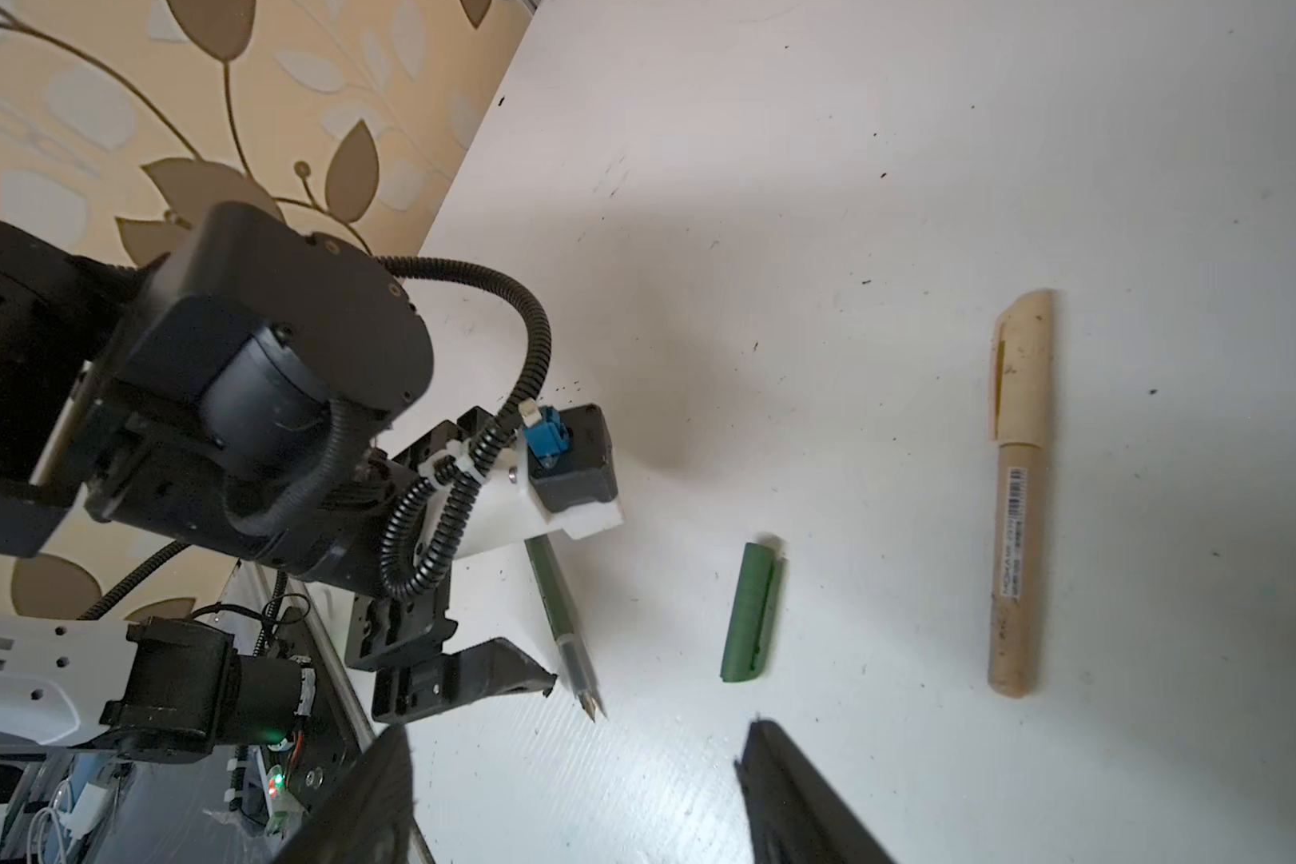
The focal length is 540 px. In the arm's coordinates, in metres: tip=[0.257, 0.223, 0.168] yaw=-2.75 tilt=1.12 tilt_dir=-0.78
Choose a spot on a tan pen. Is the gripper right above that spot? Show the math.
Tan pen: at (1020, 343)
Where the gripper would land: (839, 760)
Offset right in the image ≈ 0.100 m
Offset up in the image ≈ 0.127 m
Image right, in the arm's axes = (cos(yaw), sin(yaw)) = (cos(-2.75), sin(-2.75)) = (-0.924, -0.382)
Image up, in the arm's axes = (-sin(yaw), cos(yaw)) = (0.382, -0.924)
Move = offset right * image right + offset up * image up = 0.100 * (-0.924, -0.382) + 0.127 * (0.382, -0.924) = (-0.044, -0.156) m
Goal = tip + move = (0.257, 0.223) + (-0.044, -0.156) = (0.213, 0.067) m
Distance to move = sqrt((-0.044)^2 + (-0.156)^2) = 0.162 m
Lined up (within 0.02 m)? 0.162 >= 0.02, so no
